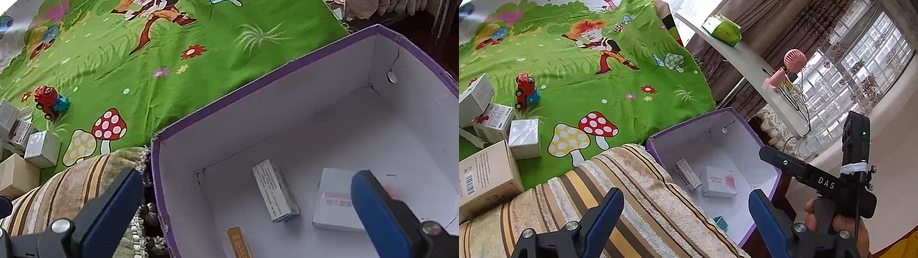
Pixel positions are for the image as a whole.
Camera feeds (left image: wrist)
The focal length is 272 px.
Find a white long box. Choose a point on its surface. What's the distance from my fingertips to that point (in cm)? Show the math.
Where the fingertips would meet: pixel (249, 168), depth ~ 12.9 cm
White long box: pixel (276, 191), depth ~ 28.3 cm
Ahead = object depth - fingertip depth = 28.3 - 12.9 = 15.4 cm
Right of the fingertips ~ 2.9 cm
Down from the fingertips ~ 7.1 cm
Straight-line distance = sqrt(ahead**2 + right**2 + down**2) = sqrt(15.4**2 + 2.9**2 + 7.1**2) = 17.2 cm
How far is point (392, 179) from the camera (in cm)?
26.0
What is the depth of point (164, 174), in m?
0.259
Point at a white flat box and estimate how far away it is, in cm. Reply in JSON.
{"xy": [336, 204], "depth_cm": 26.0}
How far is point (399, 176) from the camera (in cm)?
28.8
